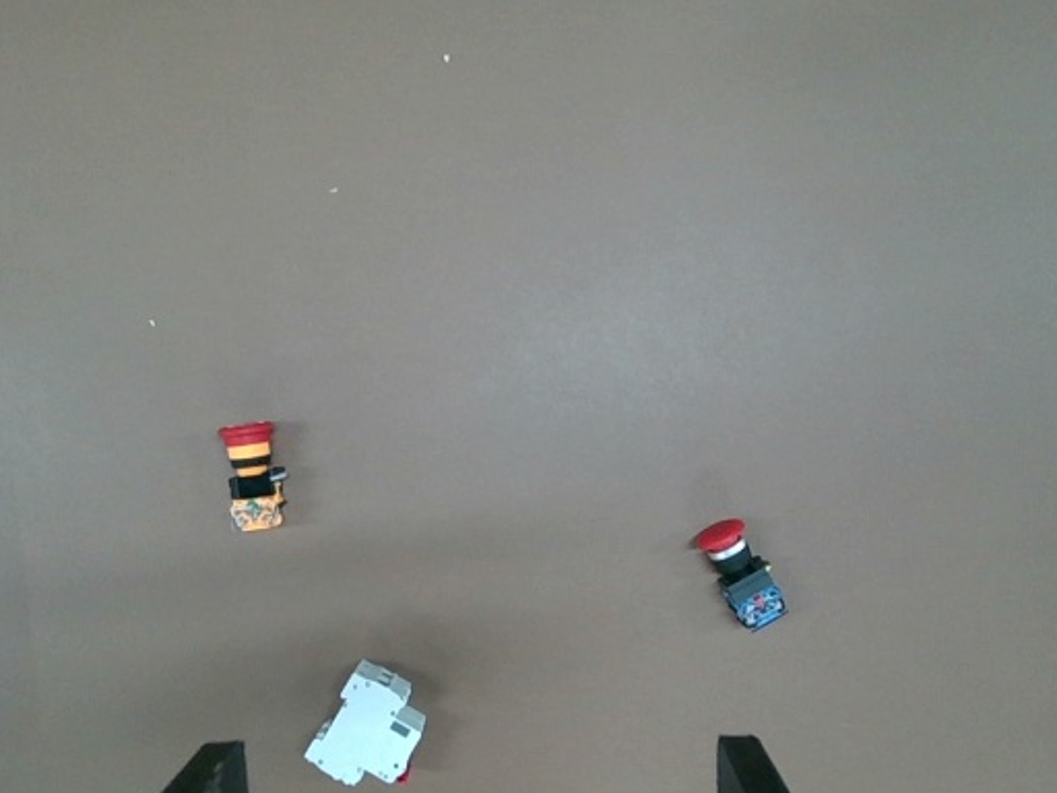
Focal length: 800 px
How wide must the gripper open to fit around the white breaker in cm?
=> ~6.0 cm.
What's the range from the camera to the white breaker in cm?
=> ~57.5 cm.
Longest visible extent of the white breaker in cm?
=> ~8.4 cm.
